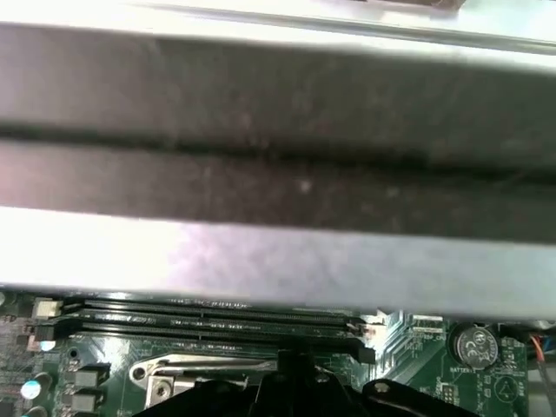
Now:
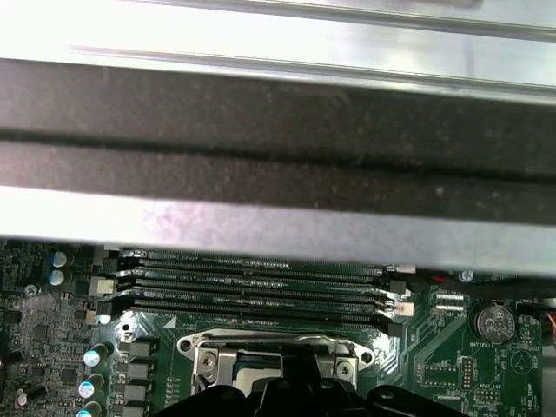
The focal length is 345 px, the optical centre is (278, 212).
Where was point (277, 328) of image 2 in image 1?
[240, 354]
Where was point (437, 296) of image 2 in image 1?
[414, 317]
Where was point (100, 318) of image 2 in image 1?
[42, 344]
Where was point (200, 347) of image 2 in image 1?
[154, 376]
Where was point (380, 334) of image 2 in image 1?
[351, 360]
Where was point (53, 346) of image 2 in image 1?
out of view
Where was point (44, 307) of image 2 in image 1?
out of view
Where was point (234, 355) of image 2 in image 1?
[191, 384]
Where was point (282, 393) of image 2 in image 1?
on the gripper
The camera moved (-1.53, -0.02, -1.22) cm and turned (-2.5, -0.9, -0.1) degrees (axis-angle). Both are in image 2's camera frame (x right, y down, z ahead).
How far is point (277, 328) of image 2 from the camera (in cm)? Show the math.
Match in image 1: (240, 354)
Lens distortion: small
Without the rotation = (240, 354) rotated by (2.5, 0.9, 0.1) degrees = (246, 336)
Disparity in x = 246 - 277 = -31 px
Pixels from centre = 246 - 278 = -32 px
Depth = (focal length * move right - pixels from centre * move ahead) / disparity = (345 * (-1.53) - (-32) * (-1.22)) / (-31) = (-527.85 - 39.04) / (-31) = -566.89 / (-31) = 18.3 cm
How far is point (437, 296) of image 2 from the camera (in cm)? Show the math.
Match in image 1: (414, 317)
Lens distortion: small
Without the rotation = (414, 317) rotated by (2.5, 0.9, 0.1) degrees = (418, 302)
Disparity in x = 418 - 437 = -19 px
Pixels from centre = 418 - 278 = 140 px
Depth = (focal length * move right - pixels from centre * move ahead) / disparity = (345 * (-1.53) - 140 * (-1.22)) / (-19) = (-527.85 - (-170.8)) / (-19) = -357.05 / (-19) = 18.8 cm
